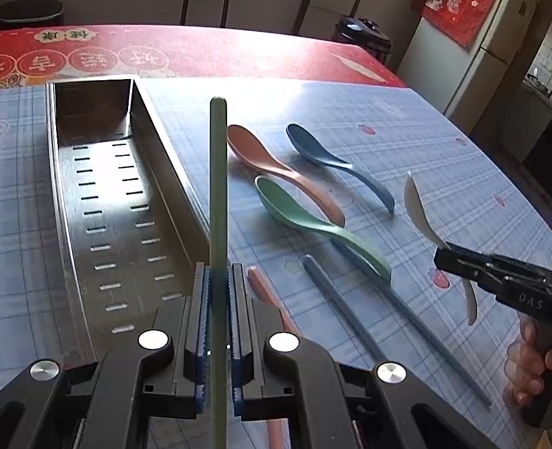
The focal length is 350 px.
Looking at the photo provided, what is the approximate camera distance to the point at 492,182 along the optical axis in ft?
1.809

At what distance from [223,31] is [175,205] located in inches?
18.99

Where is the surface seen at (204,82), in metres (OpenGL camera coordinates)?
(-0.091, 0.186, -0.429)

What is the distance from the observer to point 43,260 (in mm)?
199

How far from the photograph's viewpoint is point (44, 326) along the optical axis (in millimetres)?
174

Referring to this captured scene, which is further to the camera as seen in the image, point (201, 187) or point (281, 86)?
point (281, 86)

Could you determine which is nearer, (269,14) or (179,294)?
(179,294)

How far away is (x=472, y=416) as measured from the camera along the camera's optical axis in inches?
9.24

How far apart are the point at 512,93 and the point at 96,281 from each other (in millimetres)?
2713

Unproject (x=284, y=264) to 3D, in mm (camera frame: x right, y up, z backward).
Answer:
(7, -31, -277)

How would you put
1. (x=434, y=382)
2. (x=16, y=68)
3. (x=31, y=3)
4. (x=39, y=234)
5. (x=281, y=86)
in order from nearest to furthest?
(x=39, y=234)
(x=434, y=382)
(x=16, y=68)
(x=281, y=86)
(x=31, y=3)

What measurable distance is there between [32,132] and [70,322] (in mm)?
198

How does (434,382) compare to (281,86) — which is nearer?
(434,382)

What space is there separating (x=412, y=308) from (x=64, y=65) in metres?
0.479

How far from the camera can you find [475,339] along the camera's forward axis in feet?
0.961

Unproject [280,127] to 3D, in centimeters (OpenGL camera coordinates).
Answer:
(0.7, 11.4, -41.1)

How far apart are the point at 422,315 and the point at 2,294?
0.326 metres

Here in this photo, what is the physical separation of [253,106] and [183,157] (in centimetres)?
14.7

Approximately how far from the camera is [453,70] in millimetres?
1624

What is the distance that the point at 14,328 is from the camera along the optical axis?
0.536 ft

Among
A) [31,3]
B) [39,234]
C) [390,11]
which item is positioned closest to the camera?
[39,234]

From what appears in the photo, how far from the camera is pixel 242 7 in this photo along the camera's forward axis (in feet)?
4.210

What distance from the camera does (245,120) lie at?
0.397 meters
